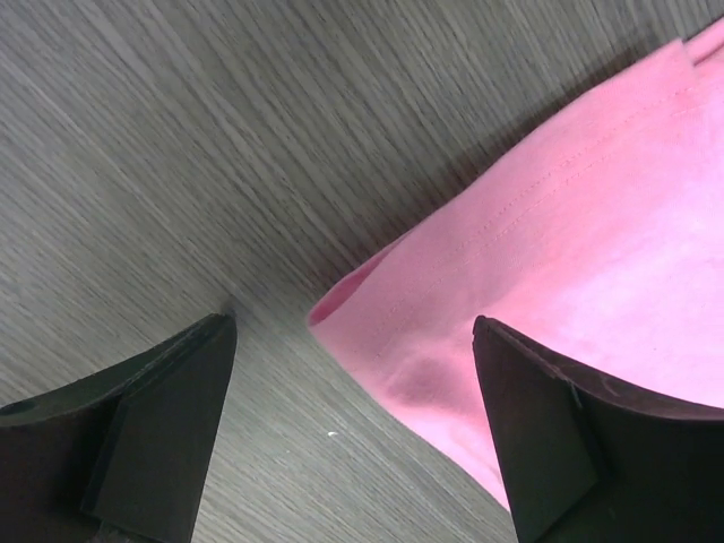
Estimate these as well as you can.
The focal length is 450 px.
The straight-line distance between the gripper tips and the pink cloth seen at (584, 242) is 0.090 meters.
